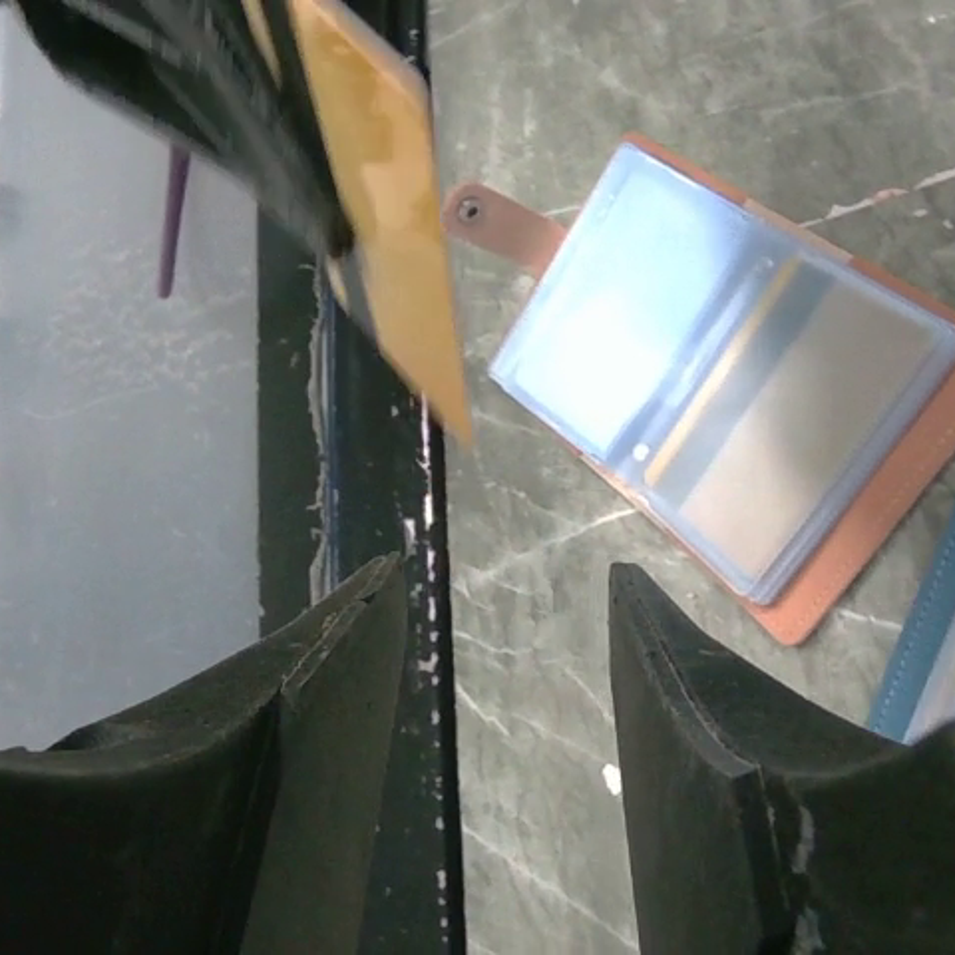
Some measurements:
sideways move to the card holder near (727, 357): right: 65 millimeters
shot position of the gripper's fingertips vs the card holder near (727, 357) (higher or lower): lower
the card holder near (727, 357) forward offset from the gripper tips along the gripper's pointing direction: 120 millimeters
